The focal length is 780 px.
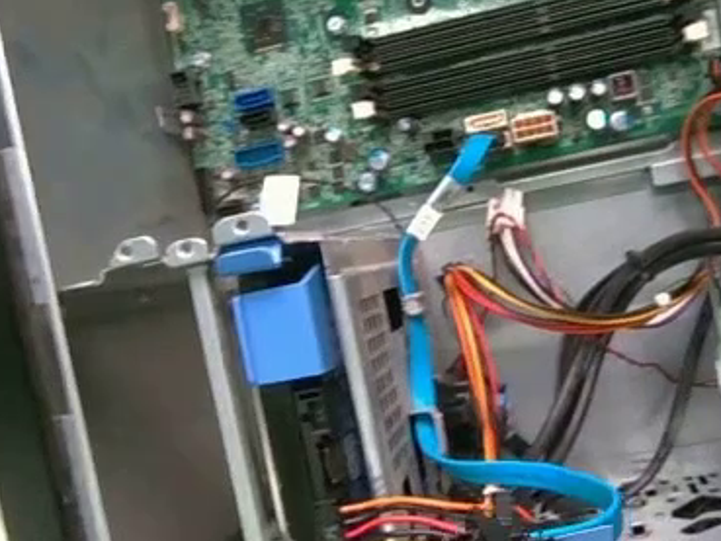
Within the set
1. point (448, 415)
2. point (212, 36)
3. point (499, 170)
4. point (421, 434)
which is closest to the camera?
point (421, 434)

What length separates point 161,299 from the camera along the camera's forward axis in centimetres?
33.2

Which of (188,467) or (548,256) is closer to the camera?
(188,467)

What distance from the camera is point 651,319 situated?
31.6 cm

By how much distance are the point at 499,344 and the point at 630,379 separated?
6.2cm

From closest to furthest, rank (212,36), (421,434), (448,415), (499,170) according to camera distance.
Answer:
(421,434) < (448,415) < (499,170) < (212,36)

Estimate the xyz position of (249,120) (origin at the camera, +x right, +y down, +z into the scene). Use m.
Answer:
(-0.050, -0.069, 0.364)

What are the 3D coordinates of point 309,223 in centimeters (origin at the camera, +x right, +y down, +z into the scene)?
(-2.3, -2.2, 36.6)

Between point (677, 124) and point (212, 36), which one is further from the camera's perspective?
point (212, 36)

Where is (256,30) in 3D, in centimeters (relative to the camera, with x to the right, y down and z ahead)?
(-4.7, -11.1, 36.7)

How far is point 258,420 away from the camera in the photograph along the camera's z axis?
0.760 feet

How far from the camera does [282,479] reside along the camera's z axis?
22.9cm

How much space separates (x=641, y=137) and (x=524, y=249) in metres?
0.070

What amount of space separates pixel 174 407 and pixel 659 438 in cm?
21.3

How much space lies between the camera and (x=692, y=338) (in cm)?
32.8

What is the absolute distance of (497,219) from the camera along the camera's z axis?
1.084ft

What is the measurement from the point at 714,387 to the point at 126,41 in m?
0.302

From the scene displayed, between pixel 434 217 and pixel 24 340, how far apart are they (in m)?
0.150

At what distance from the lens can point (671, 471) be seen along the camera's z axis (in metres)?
0.338

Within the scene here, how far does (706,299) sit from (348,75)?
0.190 meters

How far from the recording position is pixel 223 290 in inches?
9.30

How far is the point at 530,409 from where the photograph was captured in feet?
1.157

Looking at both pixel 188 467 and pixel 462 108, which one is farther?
pixel 462 108
